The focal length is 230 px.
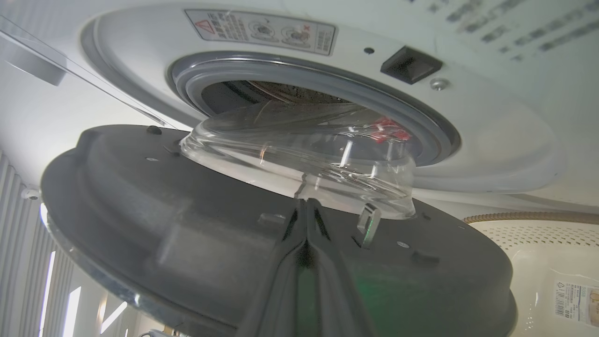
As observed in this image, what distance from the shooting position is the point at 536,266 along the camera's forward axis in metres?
0.38

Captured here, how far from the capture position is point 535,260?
38.1cm

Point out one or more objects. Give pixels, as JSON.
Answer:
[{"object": "grey rubber ring", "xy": [421, 117]}, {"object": "glass bowl", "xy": [300, 154]}, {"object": "white washing machine", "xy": [491, 141]}]

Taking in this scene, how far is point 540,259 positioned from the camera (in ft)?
1.23

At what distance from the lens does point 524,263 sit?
15.38 inches

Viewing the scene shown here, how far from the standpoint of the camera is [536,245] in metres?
0.35
